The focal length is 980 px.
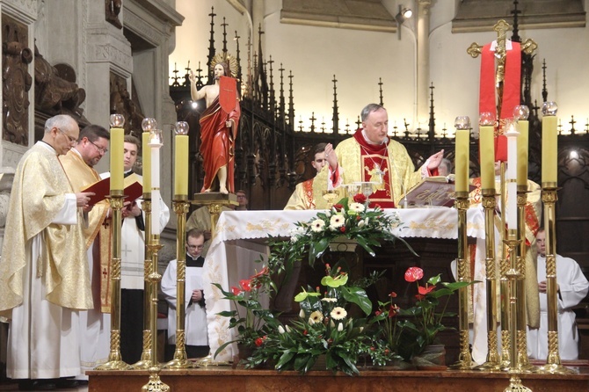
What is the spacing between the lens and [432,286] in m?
5.14

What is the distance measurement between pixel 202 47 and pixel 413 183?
7690 millimetres

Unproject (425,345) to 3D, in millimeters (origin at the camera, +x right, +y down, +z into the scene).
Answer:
(688, 785, 5133)

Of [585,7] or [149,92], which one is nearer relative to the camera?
[149,92]

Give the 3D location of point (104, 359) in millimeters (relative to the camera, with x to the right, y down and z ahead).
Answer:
(-1416, 1213, 7293)

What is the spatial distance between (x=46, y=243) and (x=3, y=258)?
32 cm

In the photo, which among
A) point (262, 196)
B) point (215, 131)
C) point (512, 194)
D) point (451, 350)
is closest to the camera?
point (512, 194)

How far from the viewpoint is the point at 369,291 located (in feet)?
18.9

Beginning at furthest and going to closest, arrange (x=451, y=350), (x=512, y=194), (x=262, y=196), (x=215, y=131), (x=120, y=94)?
(x=262, y=196) → (x=120, y=94) → (x=215, y=131) → (x=451, y=350) → (x=512, y=194)

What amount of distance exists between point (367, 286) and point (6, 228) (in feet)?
8.13

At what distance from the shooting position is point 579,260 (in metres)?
14.8

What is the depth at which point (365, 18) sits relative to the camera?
16766 millimetres

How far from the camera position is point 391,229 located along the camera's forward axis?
5398 mm

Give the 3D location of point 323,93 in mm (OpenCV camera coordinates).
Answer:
(487, -1694, 16219)

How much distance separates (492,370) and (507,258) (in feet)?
1.84

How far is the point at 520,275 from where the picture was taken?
15.3 ft

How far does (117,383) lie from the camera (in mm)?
4973

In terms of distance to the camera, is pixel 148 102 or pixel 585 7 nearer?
pixel 148 102

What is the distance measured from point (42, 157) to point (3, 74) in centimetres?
112

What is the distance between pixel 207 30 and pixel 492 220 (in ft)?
32.1

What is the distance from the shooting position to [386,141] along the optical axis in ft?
23.0

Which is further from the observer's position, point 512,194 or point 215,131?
point 215,131

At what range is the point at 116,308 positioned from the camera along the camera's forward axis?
4.96 metres
